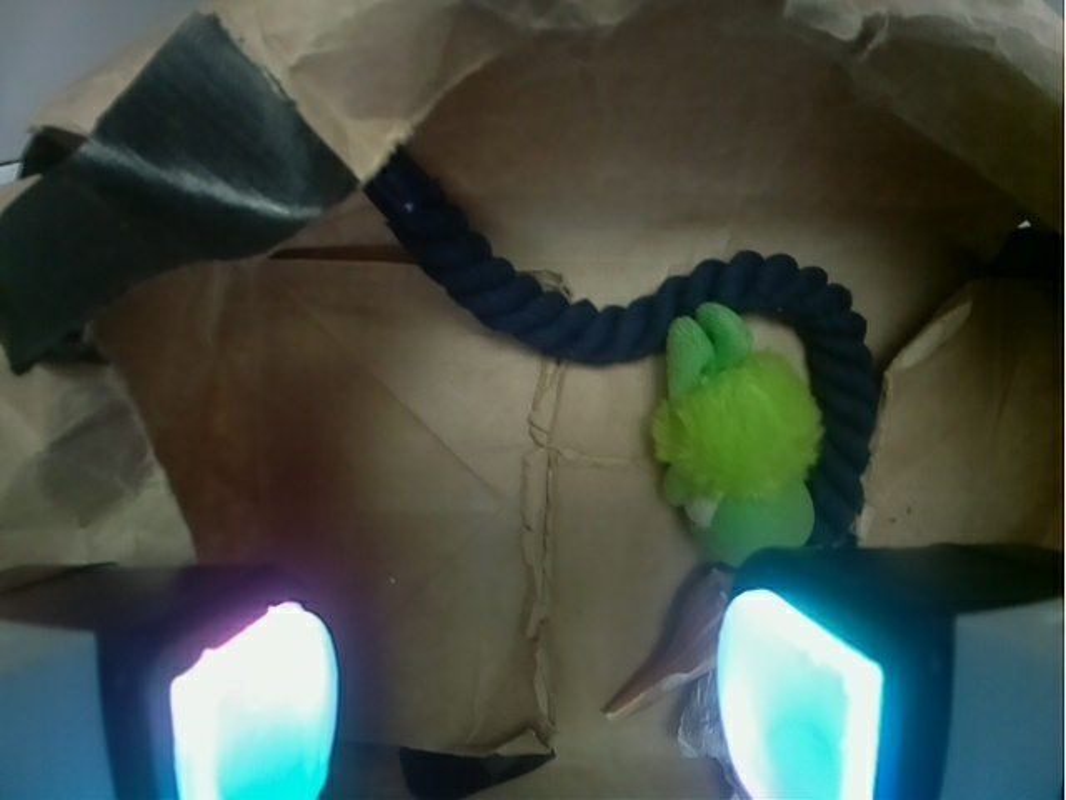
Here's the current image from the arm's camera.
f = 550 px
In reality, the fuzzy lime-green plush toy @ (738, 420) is 4.6 cm wide.
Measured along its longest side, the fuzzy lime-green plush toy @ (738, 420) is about 6.7 cm.
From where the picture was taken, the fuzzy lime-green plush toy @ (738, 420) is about 14.4 cm away.
